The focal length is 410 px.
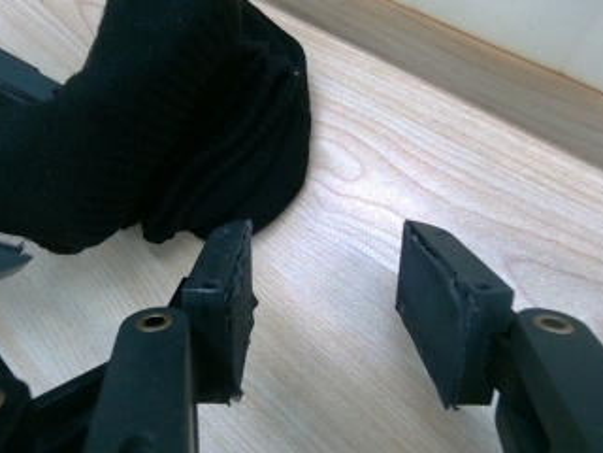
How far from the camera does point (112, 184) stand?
12.0cm

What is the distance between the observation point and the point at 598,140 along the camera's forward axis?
0.439 ft

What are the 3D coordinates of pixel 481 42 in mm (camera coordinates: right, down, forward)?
(66, -68, 152)

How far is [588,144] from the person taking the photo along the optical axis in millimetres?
134

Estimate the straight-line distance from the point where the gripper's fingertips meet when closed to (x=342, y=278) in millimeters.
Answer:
24

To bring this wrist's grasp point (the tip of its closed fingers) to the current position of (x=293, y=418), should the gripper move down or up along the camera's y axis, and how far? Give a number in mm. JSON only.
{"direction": "down", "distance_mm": 49}

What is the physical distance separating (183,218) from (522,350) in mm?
104

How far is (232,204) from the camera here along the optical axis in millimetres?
136

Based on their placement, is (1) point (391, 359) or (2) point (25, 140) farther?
(1) point (391, 359)

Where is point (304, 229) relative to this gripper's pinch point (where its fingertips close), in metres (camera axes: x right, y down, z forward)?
(-0.005, -0.008, 0.029)

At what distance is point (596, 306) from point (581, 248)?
0.057 feet

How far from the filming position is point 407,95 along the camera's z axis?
151 mm

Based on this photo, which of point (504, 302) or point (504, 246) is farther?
point (504, 246)

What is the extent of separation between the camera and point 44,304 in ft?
0.49

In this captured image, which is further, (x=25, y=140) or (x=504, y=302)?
(x=25, y=140)

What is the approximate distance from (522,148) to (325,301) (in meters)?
0.08

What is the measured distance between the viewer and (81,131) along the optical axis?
109 millimetres

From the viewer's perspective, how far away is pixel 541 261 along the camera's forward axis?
12.5 centimetres

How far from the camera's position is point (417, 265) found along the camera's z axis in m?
0.09

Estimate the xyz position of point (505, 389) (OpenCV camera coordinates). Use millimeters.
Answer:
(35, 28, 71)

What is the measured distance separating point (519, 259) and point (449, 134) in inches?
1.87

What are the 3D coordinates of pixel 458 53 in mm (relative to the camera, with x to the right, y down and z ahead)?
(58, -64, 152)

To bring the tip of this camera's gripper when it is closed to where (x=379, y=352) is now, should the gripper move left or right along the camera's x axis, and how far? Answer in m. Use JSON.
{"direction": "right", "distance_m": 0.018}

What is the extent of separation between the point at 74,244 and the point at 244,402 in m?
0.07

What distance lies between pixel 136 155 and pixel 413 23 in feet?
0.38

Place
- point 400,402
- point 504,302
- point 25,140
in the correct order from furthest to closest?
point 400,402 → point 25,140 → point 504,302

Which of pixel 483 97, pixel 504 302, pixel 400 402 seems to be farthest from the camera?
pixel 483 97
